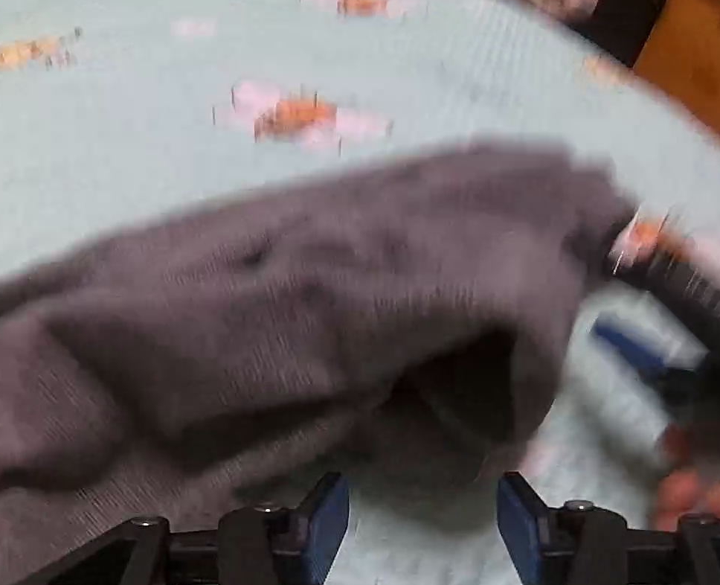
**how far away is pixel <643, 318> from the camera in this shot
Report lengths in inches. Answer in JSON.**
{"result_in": 13.8}

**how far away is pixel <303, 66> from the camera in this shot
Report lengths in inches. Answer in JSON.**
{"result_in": 20.9}

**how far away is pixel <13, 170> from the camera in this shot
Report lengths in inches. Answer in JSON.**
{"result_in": 13.9}

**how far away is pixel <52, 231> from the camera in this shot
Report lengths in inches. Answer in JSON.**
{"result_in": 12.5}

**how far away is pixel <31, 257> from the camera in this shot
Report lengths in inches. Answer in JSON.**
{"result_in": 11.7}

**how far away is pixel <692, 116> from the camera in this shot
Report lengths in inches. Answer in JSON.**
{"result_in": 46.2}

